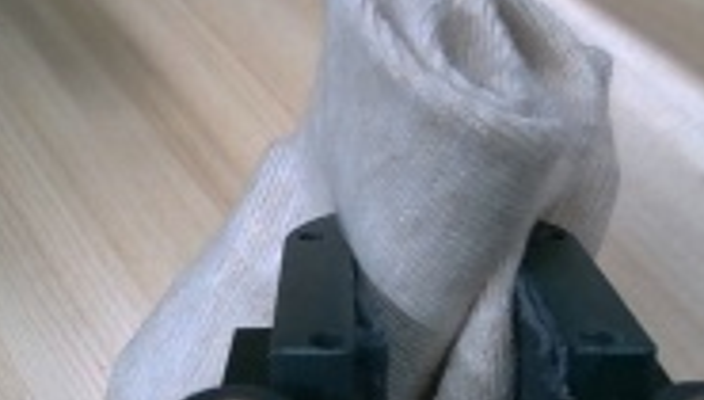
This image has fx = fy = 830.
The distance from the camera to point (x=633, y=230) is 162 mm.
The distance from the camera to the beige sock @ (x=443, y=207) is 81 mm.
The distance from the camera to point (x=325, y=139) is 91 mm.
